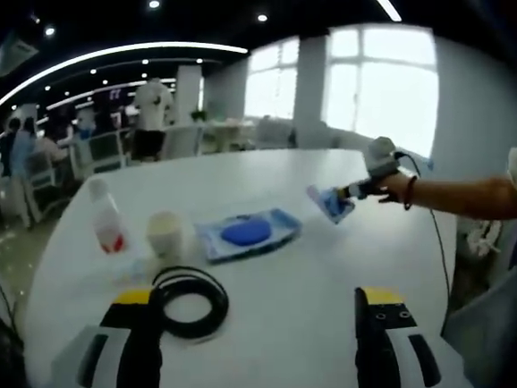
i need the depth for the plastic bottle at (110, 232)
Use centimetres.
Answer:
Close to 20.8 centimetres.
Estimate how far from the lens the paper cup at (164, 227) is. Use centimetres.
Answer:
It's roughly 26.8 centimetres from the lens.
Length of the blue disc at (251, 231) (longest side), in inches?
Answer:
I'd say 4.1 inches.
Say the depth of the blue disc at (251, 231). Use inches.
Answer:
The blue disc at (251, 231) sits about 15.3 inches away.
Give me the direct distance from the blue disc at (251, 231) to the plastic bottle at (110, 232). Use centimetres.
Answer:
26.7 centimetres
